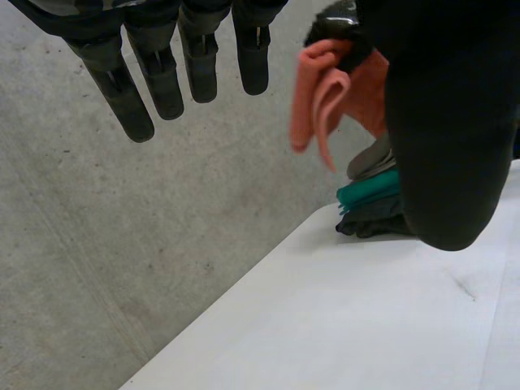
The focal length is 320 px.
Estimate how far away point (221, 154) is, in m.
0.824
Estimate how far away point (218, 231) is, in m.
0.774
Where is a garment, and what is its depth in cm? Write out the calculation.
Position in the image: (376, 158)
Endpoints: (365, 150), (377, 174)
Apparent span = sqrt((377 - 365)^2 + (174 - 150)^2) = 27 px
True span: about 5.4 cm
Distance from the camera = focal length * true span / apparent span = 320 * 5.4 / 27 = 64.0 cm
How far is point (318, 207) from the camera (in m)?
1.030
